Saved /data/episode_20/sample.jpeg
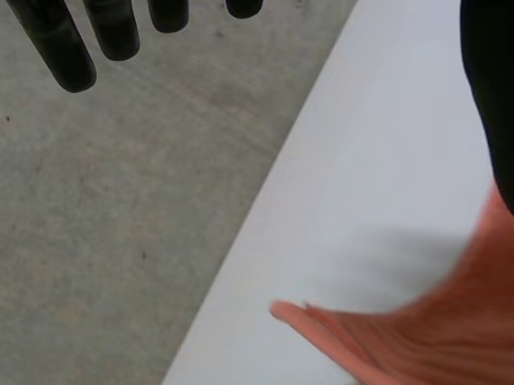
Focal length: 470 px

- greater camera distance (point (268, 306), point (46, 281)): Point (46, 281).
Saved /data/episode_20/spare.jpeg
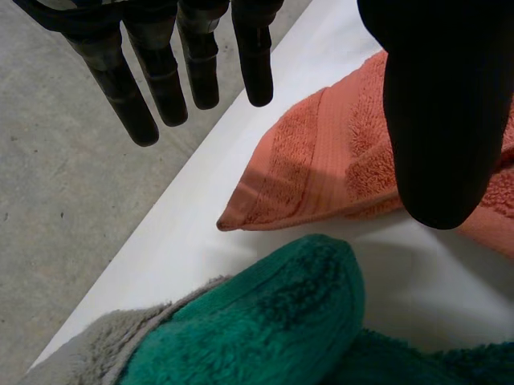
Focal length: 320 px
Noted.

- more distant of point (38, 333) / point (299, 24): Point (299, 24).
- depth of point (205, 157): 49.6 cm.
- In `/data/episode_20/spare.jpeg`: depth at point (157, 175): 54.4 cm.
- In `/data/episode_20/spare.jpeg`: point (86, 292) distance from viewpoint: 48.2 cm.
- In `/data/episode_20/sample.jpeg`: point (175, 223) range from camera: 61.8 cm.
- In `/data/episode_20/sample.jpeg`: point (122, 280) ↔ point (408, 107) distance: 40.1 cm.
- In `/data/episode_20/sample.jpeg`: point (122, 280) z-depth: 59.4 cm.
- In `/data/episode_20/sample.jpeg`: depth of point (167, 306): 61.5 cm.
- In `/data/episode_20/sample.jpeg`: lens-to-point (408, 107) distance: 41.4 cm.
